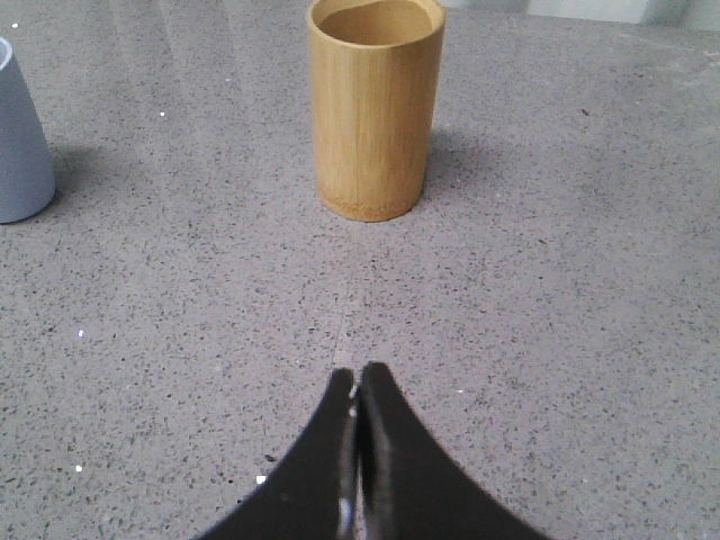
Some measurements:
Q1. Let me check the distance from the blue cup seen at <19, 136> to the bamboo cylinder seen at <375, 107>. Report lengths in mm. Digits only.
A1. 221

Q2. Can you tell how far the spot at <574, 110> is from the camera, in mm? Digits only.
A2. 490

Q3. Need to know if the bamboo cylinder seen at <375, 107> is further from the camera than the spot at <437, 242>.
A3. no

